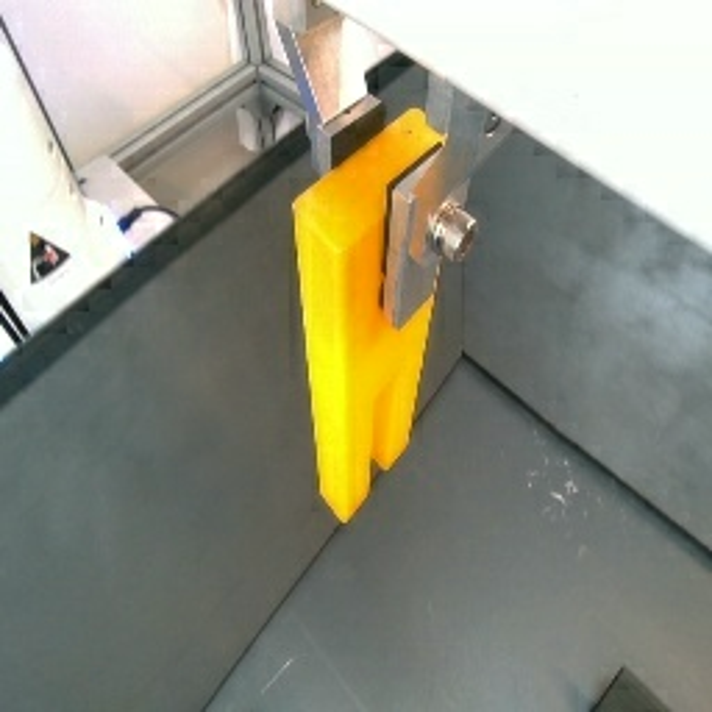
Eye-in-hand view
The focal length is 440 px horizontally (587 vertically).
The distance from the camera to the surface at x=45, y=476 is 264 millimetres.
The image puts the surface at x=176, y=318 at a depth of 305 millimetres.
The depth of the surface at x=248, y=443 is 333 millimetres.
